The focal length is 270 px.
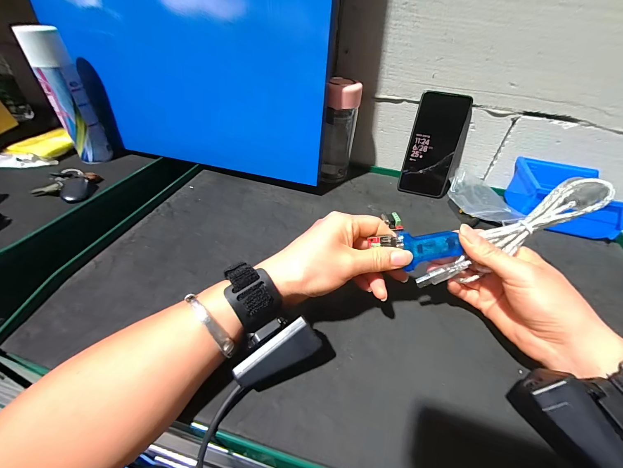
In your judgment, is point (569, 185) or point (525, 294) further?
point (569, 185)

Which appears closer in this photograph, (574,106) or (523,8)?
(523,8)

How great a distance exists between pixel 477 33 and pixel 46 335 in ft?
2.026

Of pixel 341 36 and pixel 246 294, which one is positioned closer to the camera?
pixel 246 294

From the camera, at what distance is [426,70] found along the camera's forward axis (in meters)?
0.425

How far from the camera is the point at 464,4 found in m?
0.372

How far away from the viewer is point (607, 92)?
391mm

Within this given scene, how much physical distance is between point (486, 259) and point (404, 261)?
71mm

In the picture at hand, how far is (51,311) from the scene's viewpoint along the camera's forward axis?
0.874 ft

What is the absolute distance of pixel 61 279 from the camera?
29.4 cm

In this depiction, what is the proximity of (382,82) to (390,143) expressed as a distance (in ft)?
0.342

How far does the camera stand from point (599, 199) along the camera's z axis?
0.229 m

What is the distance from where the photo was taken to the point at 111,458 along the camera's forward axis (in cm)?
16.8

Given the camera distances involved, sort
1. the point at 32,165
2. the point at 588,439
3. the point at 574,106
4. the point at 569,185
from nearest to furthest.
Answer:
the point at 588,439
the point at 569,185
the point at 574,106
the point at 32,165

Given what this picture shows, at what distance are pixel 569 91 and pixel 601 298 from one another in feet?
0.967

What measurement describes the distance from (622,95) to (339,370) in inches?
21.32

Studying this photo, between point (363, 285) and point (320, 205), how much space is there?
8.08 inches

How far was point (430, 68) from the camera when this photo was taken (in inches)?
16.63

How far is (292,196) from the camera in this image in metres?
0.464

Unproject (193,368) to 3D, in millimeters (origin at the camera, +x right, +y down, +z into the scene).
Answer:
(-83, 94, 192)

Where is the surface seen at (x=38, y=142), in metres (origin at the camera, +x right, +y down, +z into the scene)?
(-0.515, -0.173, 0.517)

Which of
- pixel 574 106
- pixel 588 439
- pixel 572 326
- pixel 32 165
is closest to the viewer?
pixel 588 439

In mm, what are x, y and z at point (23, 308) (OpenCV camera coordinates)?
(-275, 71, 262)
